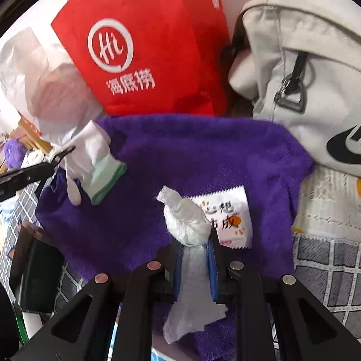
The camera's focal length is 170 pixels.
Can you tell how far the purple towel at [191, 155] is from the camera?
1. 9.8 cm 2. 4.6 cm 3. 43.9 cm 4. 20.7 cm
4. 20.7 cm
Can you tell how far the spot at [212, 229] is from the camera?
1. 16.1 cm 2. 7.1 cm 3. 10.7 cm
3. 10.7 cm
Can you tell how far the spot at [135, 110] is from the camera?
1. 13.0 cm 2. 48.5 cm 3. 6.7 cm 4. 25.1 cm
4. 25.1 cm
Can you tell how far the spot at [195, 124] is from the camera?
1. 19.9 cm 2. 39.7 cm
1. 19.9 cm
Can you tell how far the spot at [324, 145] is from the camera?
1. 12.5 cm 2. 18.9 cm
1. 12.5 cm
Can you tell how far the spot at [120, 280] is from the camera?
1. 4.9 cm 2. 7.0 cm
2. 7.0 cm
